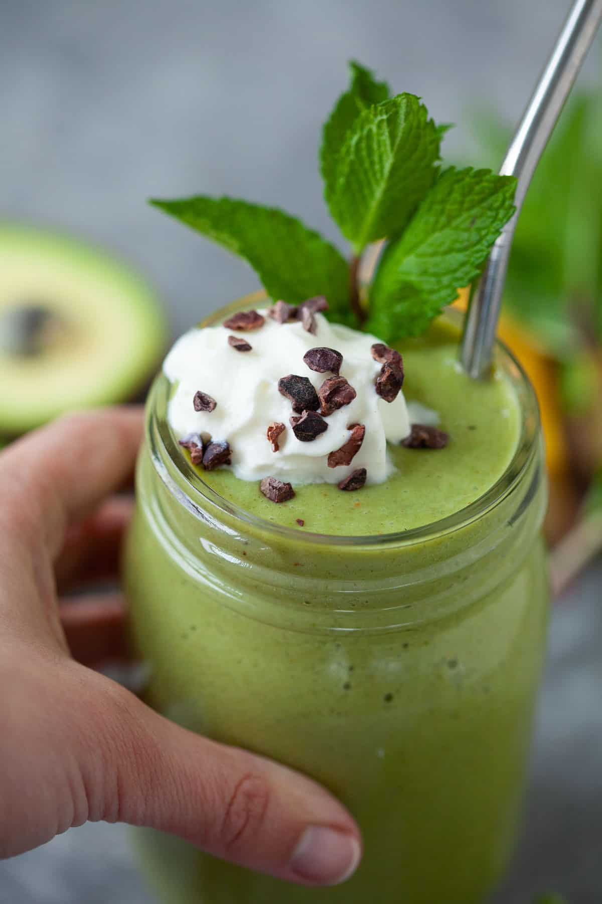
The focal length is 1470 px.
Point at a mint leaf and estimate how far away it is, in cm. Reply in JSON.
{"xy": [270, 248], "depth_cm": 29.8}
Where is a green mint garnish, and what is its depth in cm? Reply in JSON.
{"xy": [371, 212], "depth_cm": 29.0}
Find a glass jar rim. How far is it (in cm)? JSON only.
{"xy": [397, 538], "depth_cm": 26.2}
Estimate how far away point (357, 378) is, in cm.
27.5
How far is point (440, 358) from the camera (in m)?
0.304
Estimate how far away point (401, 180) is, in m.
0.285
